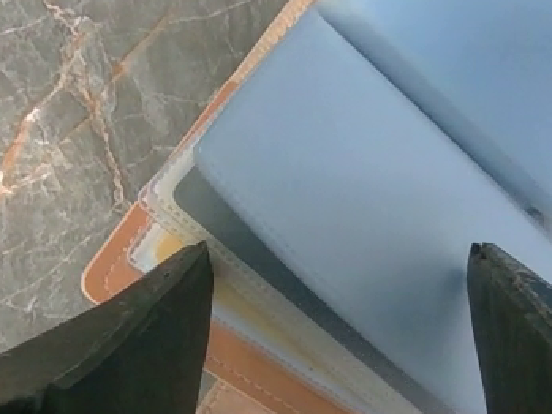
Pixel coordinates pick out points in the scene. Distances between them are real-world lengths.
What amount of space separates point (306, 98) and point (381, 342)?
0.174 ft

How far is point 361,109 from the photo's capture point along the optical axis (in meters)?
0.14

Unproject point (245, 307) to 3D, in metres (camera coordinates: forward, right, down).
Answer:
(0.154, -0.006, 0.022)

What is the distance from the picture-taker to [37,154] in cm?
17.0

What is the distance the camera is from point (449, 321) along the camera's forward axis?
0.482 ft

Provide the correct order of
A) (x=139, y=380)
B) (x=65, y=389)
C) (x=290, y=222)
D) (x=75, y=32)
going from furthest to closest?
(x=75, y=32), (x=290, y=222), (x=139, y=380), (x=65, y=389)

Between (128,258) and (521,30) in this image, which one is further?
(128,258)

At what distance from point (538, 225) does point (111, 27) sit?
0.11m

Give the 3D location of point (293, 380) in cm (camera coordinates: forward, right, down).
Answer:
(16.3, 0.5, 4.1)

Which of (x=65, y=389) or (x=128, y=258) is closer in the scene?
(x=65, y=389)

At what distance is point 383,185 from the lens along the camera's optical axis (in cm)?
14.5

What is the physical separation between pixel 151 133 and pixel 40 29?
0.03 meters

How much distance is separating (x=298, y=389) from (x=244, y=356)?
0.61 inches

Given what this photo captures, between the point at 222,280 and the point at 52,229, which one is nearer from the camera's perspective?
the point at 222,280

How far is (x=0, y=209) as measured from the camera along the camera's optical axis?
17.2cm

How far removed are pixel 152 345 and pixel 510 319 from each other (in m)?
0.06

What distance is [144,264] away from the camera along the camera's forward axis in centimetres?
16.0

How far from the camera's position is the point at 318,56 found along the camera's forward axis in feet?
0.47

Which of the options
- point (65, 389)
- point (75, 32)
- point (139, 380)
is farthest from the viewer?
point (75, 32)

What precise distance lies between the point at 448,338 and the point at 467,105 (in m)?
0.05

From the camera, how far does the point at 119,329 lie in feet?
0.32

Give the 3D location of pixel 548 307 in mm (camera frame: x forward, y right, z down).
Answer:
(100, 41, 15)

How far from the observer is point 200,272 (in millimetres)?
137
